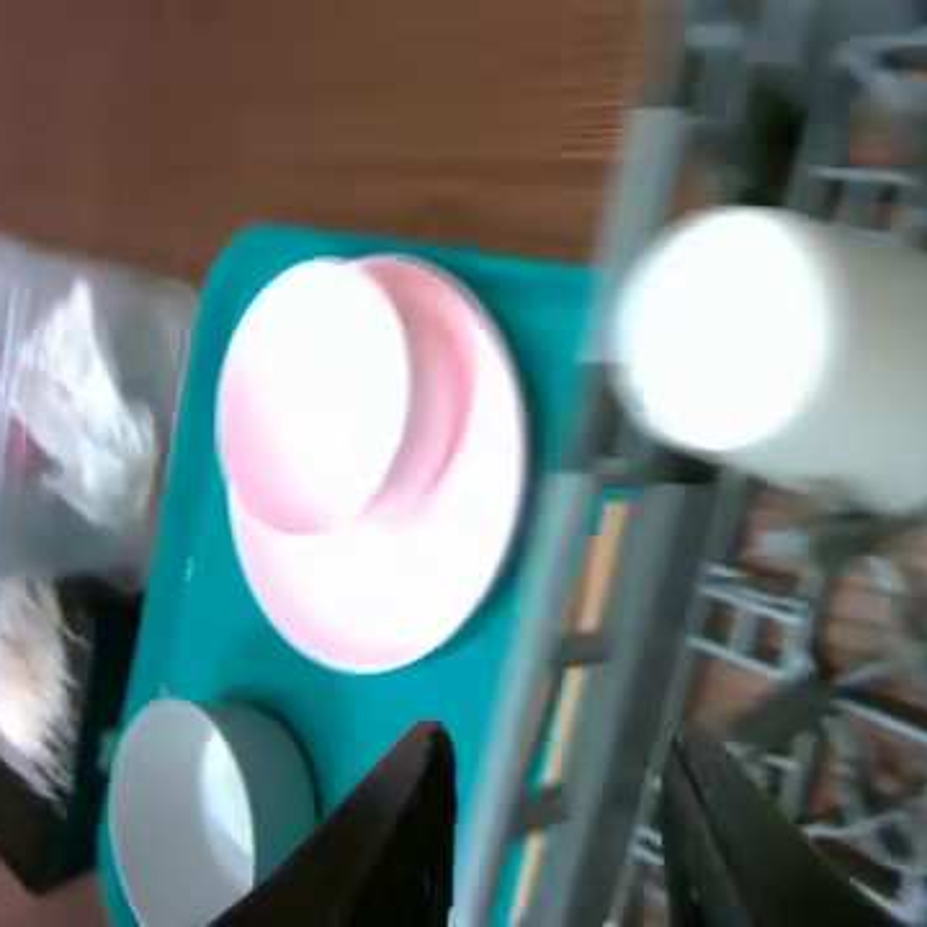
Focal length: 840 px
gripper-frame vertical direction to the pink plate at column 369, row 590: down
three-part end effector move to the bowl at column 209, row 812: left 18.3 centimetres / down 27.9 centimetres / forward 24.8 centimetres
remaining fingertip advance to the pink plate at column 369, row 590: 25.2 centimetres
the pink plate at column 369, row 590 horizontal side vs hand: left
